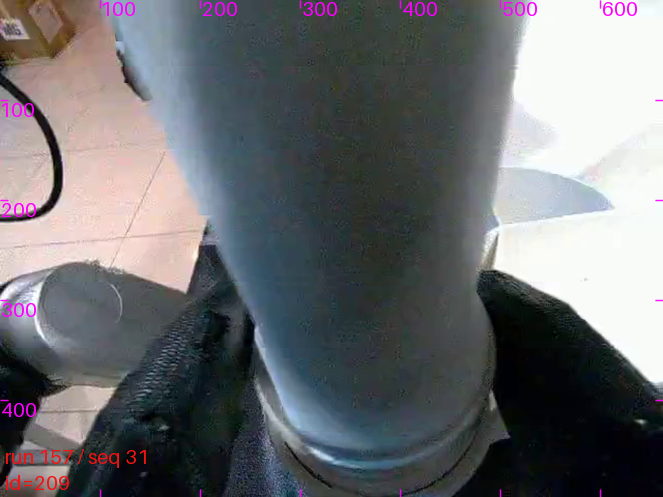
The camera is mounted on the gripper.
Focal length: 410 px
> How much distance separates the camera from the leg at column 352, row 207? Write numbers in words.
Five centimetres.
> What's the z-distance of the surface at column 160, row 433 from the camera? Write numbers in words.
Six centimetres.
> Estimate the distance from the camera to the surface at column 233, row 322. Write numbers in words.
Eight centimetres.
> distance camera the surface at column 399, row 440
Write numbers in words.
Eight centimetres.
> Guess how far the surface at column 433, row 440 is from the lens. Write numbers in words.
Eight centimetres.
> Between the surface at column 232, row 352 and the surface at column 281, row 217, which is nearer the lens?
The surface at column 281, row 217.
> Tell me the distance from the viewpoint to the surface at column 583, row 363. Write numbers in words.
Six centimetres.
